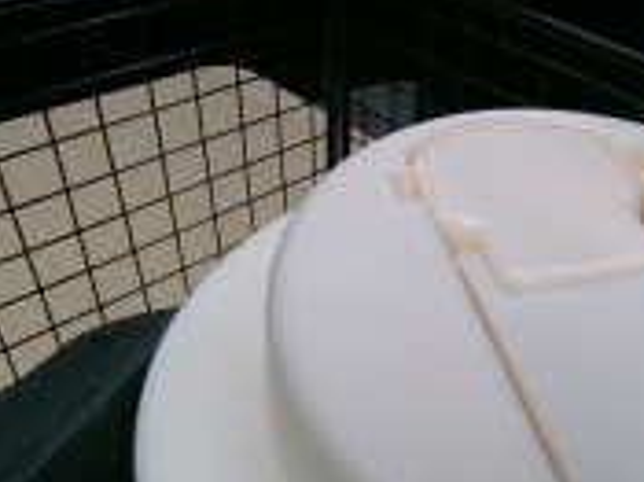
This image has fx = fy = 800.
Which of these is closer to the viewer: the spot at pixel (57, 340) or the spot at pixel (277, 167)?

That's the spot at pixel (57, 340).

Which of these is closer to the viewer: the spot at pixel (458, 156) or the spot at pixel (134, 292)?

That's the spot at pixel (458, 156).

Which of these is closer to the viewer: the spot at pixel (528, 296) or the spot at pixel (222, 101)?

That's the spot at pixel (528, 296).

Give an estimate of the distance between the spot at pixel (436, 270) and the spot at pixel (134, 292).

Looks like 30.6 centimeters.

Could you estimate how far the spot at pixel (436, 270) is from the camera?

Roughly 7.3 centimeters from the viewpoint.

